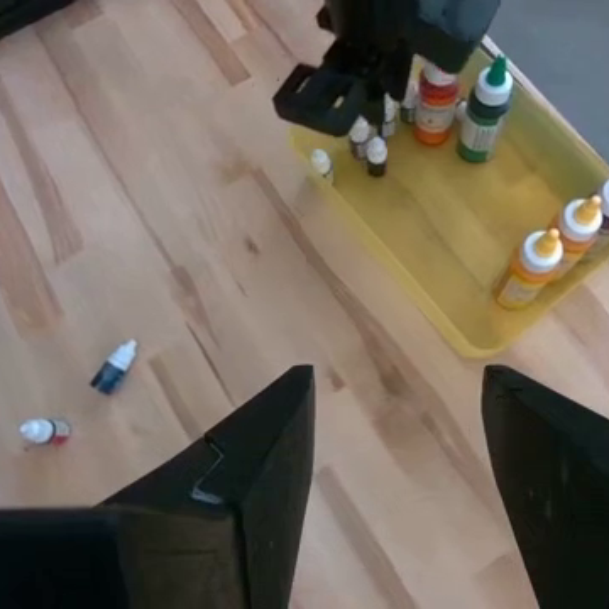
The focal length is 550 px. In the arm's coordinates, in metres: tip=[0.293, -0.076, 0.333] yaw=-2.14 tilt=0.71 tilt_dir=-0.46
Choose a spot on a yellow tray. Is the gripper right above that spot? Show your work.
Yellow tray: pixel (440, 217)
Spot straight below the gripper: (411, 472)
Offset right in the picture ≈ 0.034 m
Offset up in the picture ≈ 0.221 m
Picture right, in the arm's axes = (cos(yaw), sin(yaw)) = (cos(-2.14), sin(-2.14)) = (-0.539, -0.842)
Picture up, in the arm's axes = (-sin(yaw), cos(yaw)) = (0.842, -0.539)
Move = offset right · picture right + offset up · picture up = 0.034 · (-0.539, -0.842) + 0.221 · (0.842, -0.539) = (0.168, -0.148) m
Target = tip + move = (0.293, -0.076) + (0.168, -0.148) = (0.461, -0.224) m
Distance to move = √(0.168² + (-0.148)²) = 0.224 m
Lined up (within 0.02 m)? 0.224 ≥ 0.02, so no
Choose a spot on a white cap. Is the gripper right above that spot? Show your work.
White cap: pixel (378, 146)
Spot straight below the gripper: (411, 472)
Offset right in the picture ≈ -0.020 m
Offset up in the picture ≈ 0.270 m
Picture right, in the arm's axes = (cos(yaw), sin(yaw)) = (cos(-2.14), sin(-2.14)) = (-0.539, -0.842)
Picture up, in the arm's axes = (-sin(yaw), cos(yaw)) = (0.842, -0.539)
Move = offset right · picture right + offset up · picture up = -0.020 · (-0.539, -0.842) + 0.270 · (0.842, -0.539) = (0.238, -0.129) m
Target = tip + move = (0.293, -0.076) + (0.238, -0.129) = (0.531, -0.205) m
Distance to move = √(0.238² + (-0.129)²) = 0.271 m
Lined up (within 0.02 m)? 0.271 ≥ 0.02, so no
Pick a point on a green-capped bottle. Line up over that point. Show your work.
Green-capped bottle: pixel (489, 98)
Spot straight below the gripper: (411, 472)
Offset right in the picture ≈ 0.072 m
Offset up in the picture ≈ 0.277 m
Picture right, in the arm's axes = (cos(yaw), sin(yaw)) = (cos(-2.14), sin(-2.14)) = (-0.539, -0.842)
Picture up, in the arm's axes = (-sin(yaw), cos(yaw)) = (0.842, -0.539)
Move = offset right · picture right + offset up · picture up = 0.072 · (-0.539, -0.842) + 0.277 · (0.842, -0.539) = (0.194, -0.210) m
Target = tip + move = (0.293, -0.076) + (0.194, -0.210) = (0.487, -0.286) m
Distance to move = √(0.194² + (-0.210)²) = 0.286 m
Lined up before the move (within 0.02 m)? 0.286 ≥ 0.02, so no
